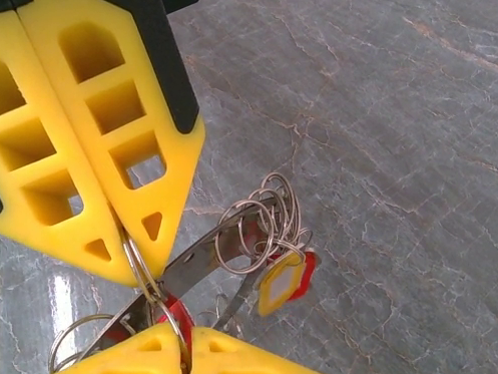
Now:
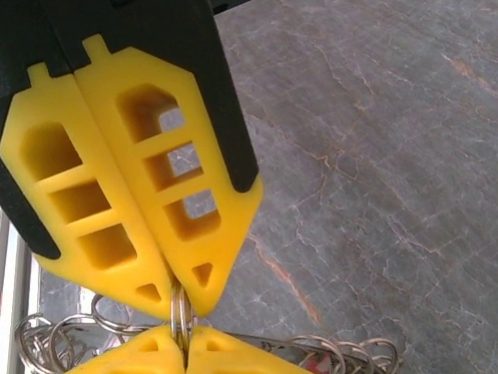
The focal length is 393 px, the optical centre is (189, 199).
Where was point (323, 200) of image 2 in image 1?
[295, 168]
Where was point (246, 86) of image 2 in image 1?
[209, 60]
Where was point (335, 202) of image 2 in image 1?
[307, 169]
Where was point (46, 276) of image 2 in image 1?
[3, 270]
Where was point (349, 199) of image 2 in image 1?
[322, 165]
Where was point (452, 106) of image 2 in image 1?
[417, 67]
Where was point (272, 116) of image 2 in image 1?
[236, 88]
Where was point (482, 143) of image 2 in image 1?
[449, 101]
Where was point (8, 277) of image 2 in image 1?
out of view
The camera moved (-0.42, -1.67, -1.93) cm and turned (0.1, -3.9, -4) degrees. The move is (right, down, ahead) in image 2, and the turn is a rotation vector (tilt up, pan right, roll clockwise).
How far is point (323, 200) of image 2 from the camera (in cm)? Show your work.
Match in image 1: (295, 168)
Lens distortion: small
Without the rotation = (295, 168) rotated by (-0.1, 3.9, 4) degrees = (326, 177)
Shift in y = 177 - 200 = -23 px
Pixels from centre = 177 - 199 = -22 px
Depth = (focal length · move down - pixels from centre · move ahead) / shift = (393 · (-1.67) - (-22) · (-1.93)) / (-23) = (-656.31 - 42.46) / (-23) = -698.77 / (-23) = 30.4 cm
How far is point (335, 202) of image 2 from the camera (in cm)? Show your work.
Match in image 1: (307, 169)
Lens distortion: small
Without the rotation = (307, 169) rotated by (-0.1, 3.9, 4) degrees = (339, 178)
Shift in y = 178 - 202 = -24 px
Pixels from centre = 178 - 199 = -21 px
Depth = (focal length · move down - pixels from centre · move ahead) / shift = (393 · (-1.67) - (-21) · (-1.93)) / (-24) = (-656.31 - 40.53) / (-24) = -696.84 / (-24) = 29.0 cm
